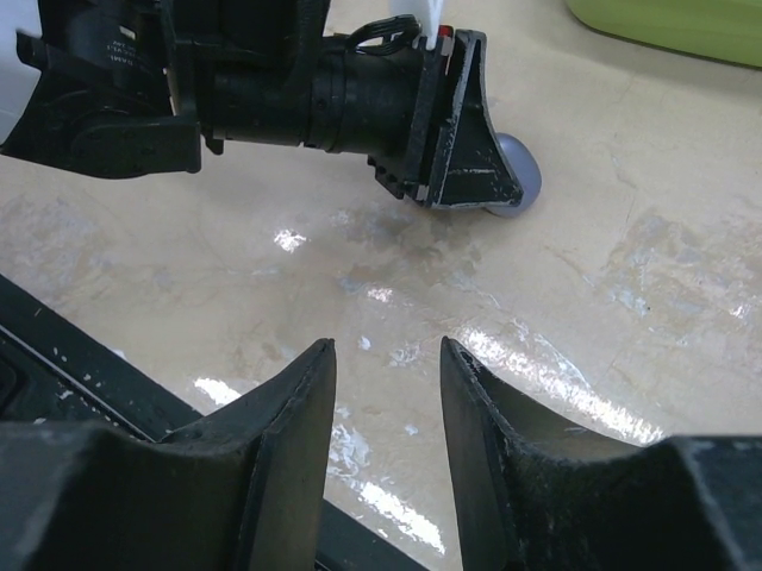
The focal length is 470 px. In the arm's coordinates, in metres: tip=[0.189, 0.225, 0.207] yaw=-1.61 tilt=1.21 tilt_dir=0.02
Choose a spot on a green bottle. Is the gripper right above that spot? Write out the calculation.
Green bottle: at (710, 29)
Where the gripper would land: (433, 406)
Gap right in the image ≈ 0.211 m
Gap up in the image ≈ 0.258 m
Image right, in the arm's axes = (cos(yaw), sin(yaw)) = (cos(-1.61), sin(-1.61)) = (-0.039, -0.999)
Image up, in the arm's axes = (-sin(yaw), cos(yaw)) = (0.999, -0.039)
Move = gap right × image right + gap up × image up = 0.211 × (-0.039, -0.999) + 0.258 × (0.999, -0.039) = (0.250, -0.221) m
New position = tip + move = (0.189, 0.225) + (0.250, -0.221) = (0.439, 0.004) m
Distance to move = √(0.250² + (-0.221)²) = 0.334 m
Lined up (within 0.02 m)? 0.334 ≥ 0.02, so no
